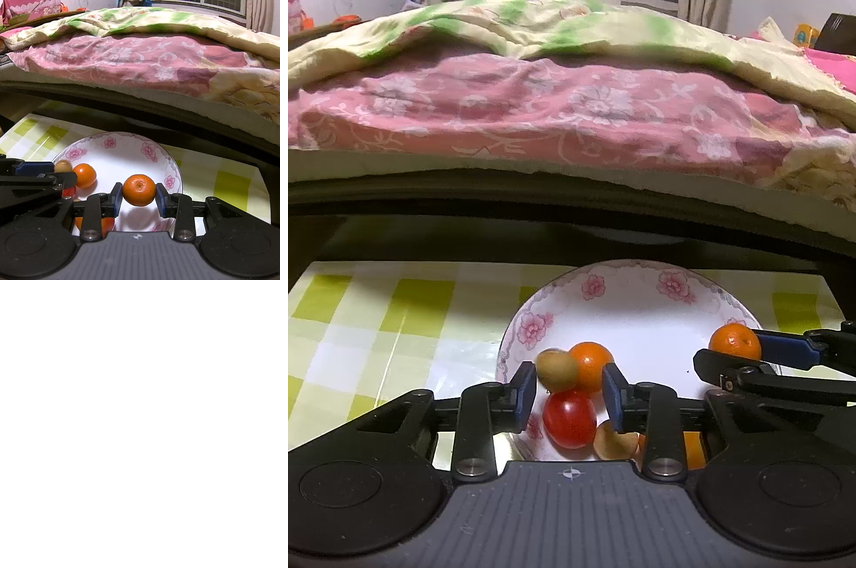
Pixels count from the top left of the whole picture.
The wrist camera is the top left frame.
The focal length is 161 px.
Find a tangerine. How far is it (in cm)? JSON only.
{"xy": [139, 190], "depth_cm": 13.2}
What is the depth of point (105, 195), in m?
0.104
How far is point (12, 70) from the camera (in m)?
0.327
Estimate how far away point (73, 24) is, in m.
0.223
